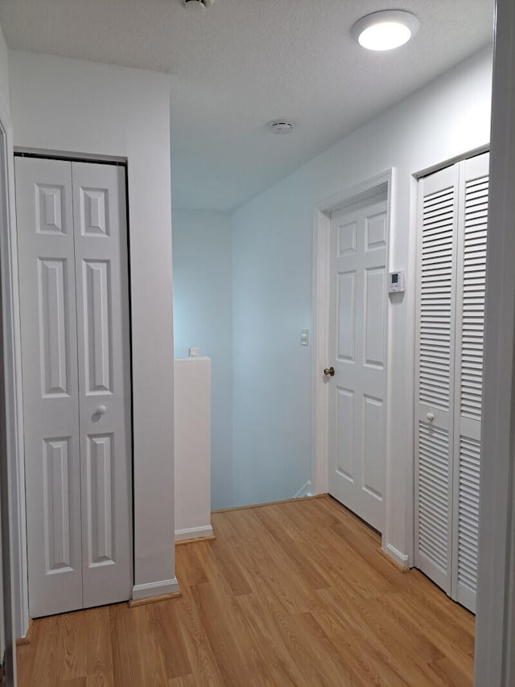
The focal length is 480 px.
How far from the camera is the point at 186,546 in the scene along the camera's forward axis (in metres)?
2.77

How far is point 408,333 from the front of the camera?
2.49 meters

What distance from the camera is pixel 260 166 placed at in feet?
11.9

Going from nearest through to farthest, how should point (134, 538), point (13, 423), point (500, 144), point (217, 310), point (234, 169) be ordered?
1. point (500, 144)
2. point (13, 423)
3. point (134, 538)
4. point (234, 169)
5. point (217, 310)

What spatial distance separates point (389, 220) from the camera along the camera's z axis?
2.60 meters

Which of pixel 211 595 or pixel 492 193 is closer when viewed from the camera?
pixel 492 193

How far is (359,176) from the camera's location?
2.87 metres

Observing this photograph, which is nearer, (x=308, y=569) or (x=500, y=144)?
(x=500, y=144)

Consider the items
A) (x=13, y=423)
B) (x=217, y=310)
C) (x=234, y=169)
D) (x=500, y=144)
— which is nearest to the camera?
(x=500, y=144)

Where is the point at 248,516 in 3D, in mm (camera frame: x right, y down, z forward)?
(-61, 1133, 3150)

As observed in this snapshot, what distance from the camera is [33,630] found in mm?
2039

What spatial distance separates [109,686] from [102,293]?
5.03 ft

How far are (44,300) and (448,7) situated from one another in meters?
1.92

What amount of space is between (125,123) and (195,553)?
7.31ft

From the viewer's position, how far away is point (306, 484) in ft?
11.8

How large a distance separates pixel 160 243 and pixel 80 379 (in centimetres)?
71

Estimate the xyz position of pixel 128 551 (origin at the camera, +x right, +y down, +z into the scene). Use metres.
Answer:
(-0.60, 0.97, 2.24)

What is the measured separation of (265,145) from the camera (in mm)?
3148

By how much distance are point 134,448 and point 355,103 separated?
2.07 metres

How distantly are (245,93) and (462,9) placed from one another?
1036 millimetres

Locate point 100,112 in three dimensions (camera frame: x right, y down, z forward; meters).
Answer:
(-0.68, -1.00, 2.07)

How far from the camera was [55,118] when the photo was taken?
6.59 feet

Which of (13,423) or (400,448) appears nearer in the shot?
(13,423)
